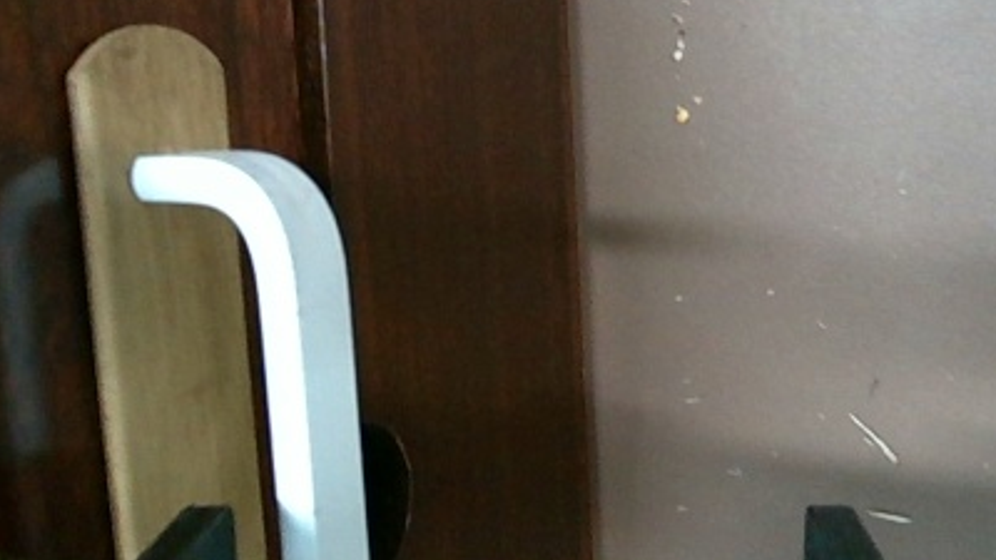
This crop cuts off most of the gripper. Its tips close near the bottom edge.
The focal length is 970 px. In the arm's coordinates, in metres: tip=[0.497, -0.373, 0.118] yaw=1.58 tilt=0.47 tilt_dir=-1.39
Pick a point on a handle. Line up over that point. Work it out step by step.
Handle: at (314, 416)
Spot straight below the gripper: (747, 324)
Gap right in the image ≈ -0.020 m
Gap up in the image ≈ 0.029 m, after correcting for the viewing angle (in raw pixels, the point is below the landing spot)
Image right, in the arm's axes = (cos(yaw), sin(yaw)) = (cos(1.58), sin(1.58)) = (-0.009, 1.000)
Image up, in the arm's axes = (-sin(yaw), cos(yaw)) = (-1.000, -0.009)
Move = gap right × image right + gap up × image up = -0.020 × (-0.009, 1.000) + 0.029 × (-1.000, -0.009) = (-0.029, -0.020) m
Goal = tip + move = (0.497, -0.373) + (-0.029, -0.020) = (0.468, -0.393) m
Distance to move = √((-0.029)² + (-0.020)²) = 0.035 m
Lined up before the move (within 0.02 m)? 0.035 ≥ 0.02, so no
